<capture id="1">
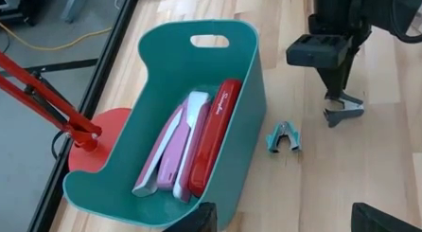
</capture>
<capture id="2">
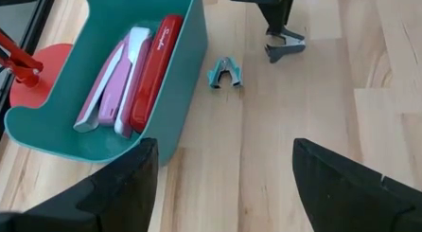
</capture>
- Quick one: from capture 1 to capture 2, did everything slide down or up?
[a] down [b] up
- [b] up
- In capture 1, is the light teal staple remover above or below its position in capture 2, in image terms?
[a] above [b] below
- [b] below
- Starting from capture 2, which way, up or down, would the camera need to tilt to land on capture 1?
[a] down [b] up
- [b] up
